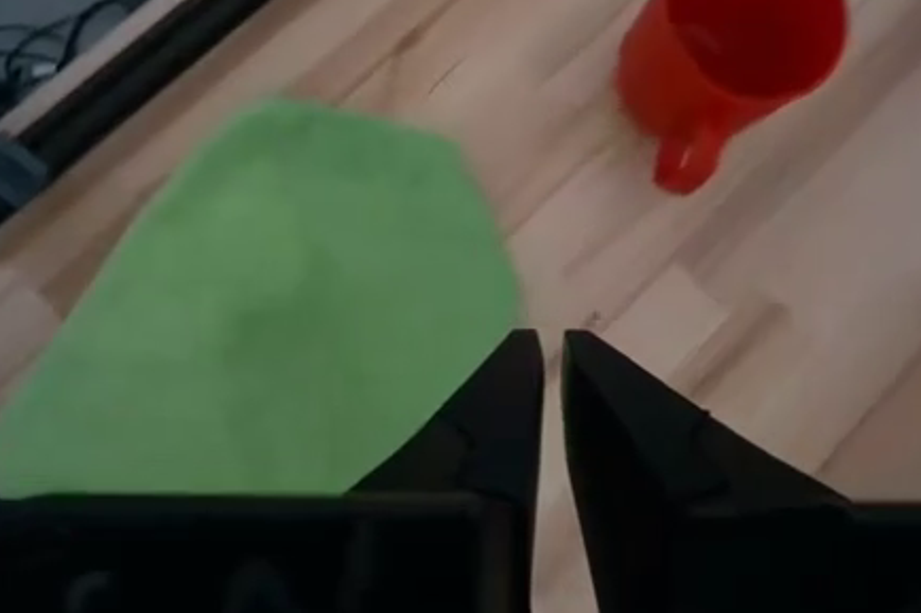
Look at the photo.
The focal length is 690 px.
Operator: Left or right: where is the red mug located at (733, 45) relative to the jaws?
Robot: right
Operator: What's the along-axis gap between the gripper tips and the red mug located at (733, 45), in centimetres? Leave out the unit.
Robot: 29.2
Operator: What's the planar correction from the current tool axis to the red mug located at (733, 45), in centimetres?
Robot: 11.6 right, 3.3 up
